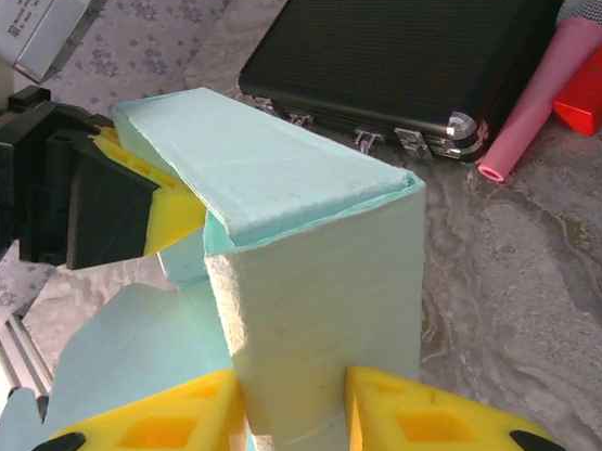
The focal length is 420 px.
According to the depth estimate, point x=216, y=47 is 69.5 centimetres from the camera.
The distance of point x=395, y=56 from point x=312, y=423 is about 35.4 centimetres.
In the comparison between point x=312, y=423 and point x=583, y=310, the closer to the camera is point x=312, y=423.
